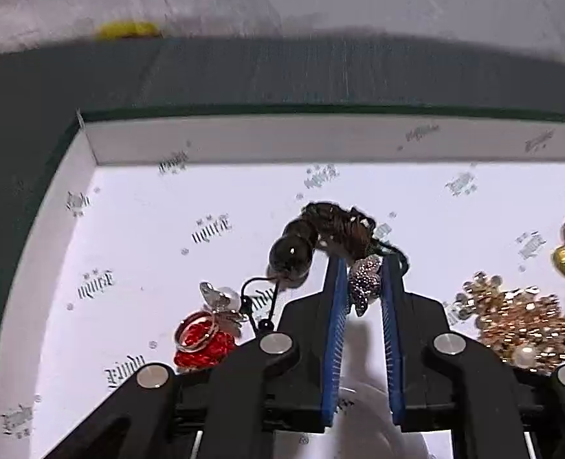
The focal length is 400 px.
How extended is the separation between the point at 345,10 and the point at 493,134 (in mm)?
215

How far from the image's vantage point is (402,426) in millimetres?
70

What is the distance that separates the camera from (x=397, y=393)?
7.2 centimetres

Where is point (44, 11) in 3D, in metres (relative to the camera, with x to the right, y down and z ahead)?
(-0.288, -0.225, 0.345)

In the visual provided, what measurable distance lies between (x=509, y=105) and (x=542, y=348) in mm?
201

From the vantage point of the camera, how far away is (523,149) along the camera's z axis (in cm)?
18.8

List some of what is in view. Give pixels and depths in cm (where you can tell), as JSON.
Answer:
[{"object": "white-lined tray", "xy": [81, 166], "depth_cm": 18.6}, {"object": "red ring ornament", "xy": [200, 337]}]

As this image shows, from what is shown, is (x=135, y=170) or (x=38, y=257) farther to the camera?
(x=135, y=170)

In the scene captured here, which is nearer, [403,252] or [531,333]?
[531,333]

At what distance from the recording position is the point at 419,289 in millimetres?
155

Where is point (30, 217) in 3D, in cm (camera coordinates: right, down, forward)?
(-11.0, 0.0, 14.8)

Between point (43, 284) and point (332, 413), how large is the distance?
0.457 ft

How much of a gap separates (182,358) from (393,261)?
80 mm

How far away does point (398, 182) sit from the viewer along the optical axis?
0.620 ft

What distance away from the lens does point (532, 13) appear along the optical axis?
11.59 inches

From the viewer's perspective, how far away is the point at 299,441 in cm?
12.4

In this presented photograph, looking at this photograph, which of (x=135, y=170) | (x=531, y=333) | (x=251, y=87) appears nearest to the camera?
(x=531, y=333)

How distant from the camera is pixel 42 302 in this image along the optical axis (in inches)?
5.88
